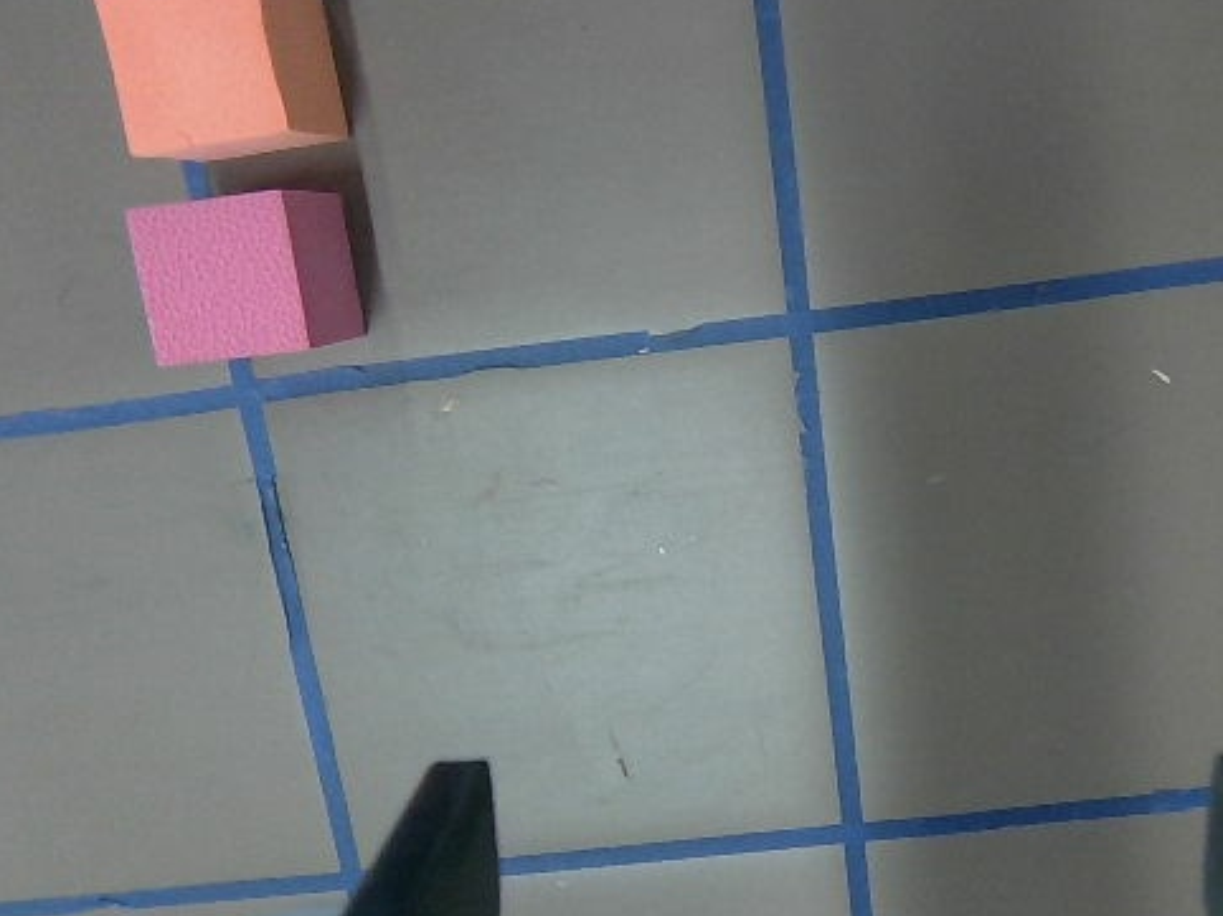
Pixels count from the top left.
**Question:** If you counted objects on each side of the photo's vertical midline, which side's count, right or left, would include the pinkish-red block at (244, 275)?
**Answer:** Left.

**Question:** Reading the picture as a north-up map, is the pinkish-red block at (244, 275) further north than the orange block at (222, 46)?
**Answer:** No.

